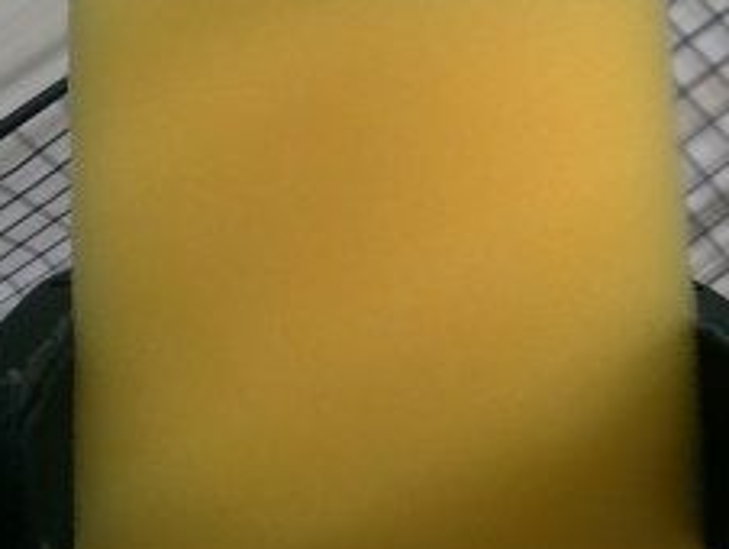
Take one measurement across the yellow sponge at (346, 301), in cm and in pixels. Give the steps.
Physical size ~ 6.8 cm
Opposite edges: (74, 308), (690, 294)
Apparent size = sqrt((690 - 74)**2 + (308 - 294)**2) = 616 px
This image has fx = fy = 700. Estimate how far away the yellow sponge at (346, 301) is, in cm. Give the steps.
Depth = focal length * physical size / apparent size = 700 * 6.8 / 616 = 7.7 cm
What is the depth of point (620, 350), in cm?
7.6
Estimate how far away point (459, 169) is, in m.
0.076
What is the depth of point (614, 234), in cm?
7.6
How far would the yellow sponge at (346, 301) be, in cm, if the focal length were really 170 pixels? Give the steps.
Depth = focal length * physical size / apparent size = 170 * 6.8 / 616 = 1.9 cm
